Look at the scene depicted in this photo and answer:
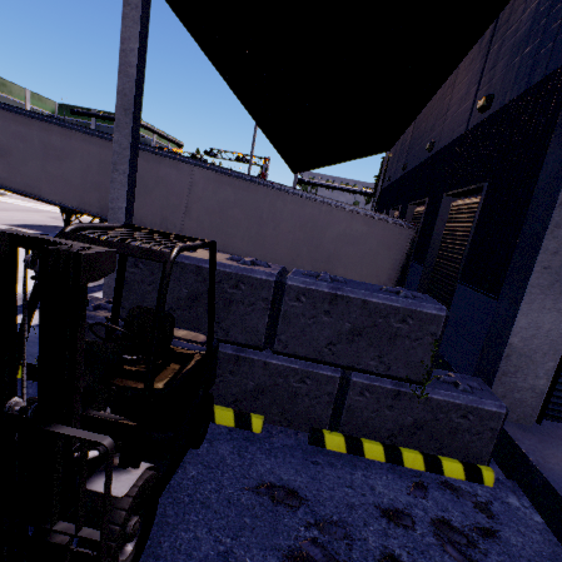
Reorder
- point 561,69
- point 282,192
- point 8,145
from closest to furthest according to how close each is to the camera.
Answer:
1. point 561,69
2. point 282,192
3. point 8,145

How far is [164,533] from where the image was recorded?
2950 mm

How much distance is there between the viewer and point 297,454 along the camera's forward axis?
14.2 ft

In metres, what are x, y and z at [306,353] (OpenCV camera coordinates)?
(0.31, 0.90, 4.81)

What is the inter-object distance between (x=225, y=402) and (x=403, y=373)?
7.38 ft

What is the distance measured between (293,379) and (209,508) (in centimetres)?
191

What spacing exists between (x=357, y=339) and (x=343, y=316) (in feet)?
1.09

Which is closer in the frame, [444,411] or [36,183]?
[444,411]

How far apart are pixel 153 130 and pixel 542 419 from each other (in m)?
89.3

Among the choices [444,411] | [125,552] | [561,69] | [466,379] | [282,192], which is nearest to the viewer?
[125,552]

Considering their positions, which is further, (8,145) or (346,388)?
(8,145)

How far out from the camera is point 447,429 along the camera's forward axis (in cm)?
472

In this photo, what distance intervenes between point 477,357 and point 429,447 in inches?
93.7

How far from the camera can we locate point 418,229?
42.9 feet

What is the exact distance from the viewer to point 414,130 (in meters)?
18.9

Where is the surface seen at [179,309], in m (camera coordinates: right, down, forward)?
(-1.25, 0.38, 4.93)

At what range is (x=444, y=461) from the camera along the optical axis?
450cm

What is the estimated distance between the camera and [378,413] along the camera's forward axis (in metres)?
4.80

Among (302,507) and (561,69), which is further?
(561,69)

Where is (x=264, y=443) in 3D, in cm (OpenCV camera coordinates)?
(-19, 189, 445)

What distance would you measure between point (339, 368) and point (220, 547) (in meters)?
2.48

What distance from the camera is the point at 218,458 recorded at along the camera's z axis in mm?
4022

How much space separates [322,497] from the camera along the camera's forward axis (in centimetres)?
370
